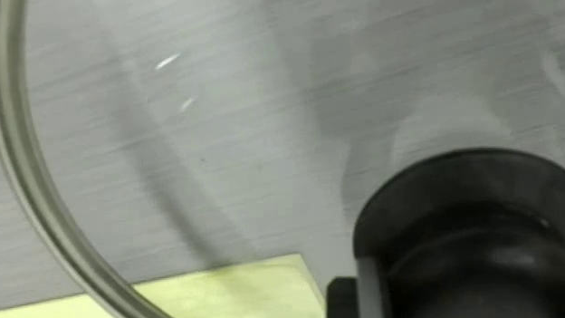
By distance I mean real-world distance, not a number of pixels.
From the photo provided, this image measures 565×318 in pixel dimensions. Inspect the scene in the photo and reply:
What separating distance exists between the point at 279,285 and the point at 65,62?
0.143m

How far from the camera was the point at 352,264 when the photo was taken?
0.318 meters

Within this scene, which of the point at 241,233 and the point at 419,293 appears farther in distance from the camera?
the point at 241,233

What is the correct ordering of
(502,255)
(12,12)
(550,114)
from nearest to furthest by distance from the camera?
(502,255) < (12,12) < (550,114)

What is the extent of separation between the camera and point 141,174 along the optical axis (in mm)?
313

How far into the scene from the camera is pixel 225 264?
0.337 metres

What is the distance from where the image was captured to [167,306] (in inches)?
14.17

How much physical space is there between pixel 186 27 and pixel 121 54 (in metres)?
0.032

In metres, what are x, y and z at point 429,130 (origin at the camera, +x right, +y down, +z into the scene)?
(0.060, -0.011, 0.267)

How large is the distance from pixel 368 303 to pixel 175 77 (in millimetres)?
165

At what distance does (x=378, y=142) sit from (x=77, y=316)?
0.211 metres

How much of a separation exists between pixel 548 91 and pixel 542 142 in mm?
23

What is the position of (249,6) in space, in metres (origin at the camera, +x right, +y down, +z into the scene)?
(-0.011, -0.055, 0.254)

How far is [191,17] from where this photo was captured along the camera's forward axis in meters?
0.261

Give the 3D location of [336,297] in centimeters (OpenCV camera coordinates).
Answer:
(1.2, 3.2, 14.9)

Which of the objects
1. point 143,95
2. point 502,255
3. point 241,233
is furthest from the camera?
point 241,233

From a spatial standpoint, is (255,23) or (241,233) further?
(241,233)

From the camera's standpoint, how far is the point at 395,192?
0.164 metres

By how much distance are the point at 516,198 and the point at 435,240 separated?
24 mm

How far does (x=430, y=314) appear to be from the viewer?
153 millimetres

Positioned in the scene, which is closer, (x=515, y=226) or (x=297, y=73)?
(x=515, y=226)

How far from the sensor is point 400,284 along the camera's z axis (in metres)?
0.154

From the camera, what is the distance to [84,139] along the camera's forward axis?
30.8cm
